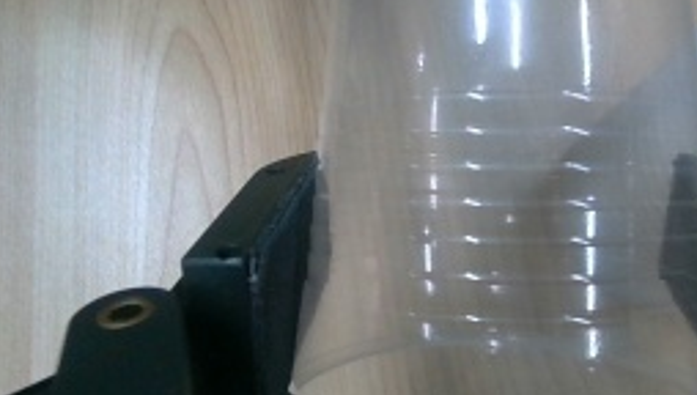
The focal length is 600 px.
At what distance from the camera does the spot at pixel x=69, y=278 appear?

around 7.8 inches

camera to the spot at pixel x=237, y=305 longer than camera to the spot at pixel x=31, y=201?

no

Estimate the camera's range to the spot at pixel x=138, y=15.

around 8.7 inches

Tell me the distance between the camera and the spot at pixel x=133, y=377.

around 2.4 inches

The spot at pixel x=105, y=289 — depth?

around 7.8 inches

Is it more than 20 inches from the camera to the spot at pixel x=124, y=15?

no

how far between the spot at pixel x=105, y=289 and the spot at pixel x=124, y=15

around 3.8 inches

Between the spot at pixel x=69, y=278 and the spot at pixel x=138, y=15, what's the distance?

around 3.7 inches

